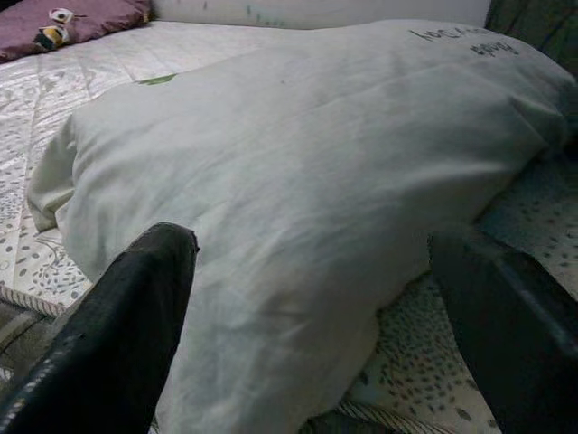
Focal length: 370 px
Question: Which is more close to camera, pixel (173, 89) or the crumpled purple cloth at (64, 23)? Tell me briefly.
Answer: Pixel (173, 89) is closer to the camera.

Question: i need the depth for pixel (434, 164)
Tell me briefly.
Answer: The depth is 24.7 cm.

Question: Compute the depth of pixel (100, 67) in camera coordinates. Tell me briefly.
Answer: 90.8 cm.

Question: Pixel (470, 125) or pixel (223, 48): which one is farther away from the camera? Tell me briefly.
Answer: Pixel (223, 48), I'd say.

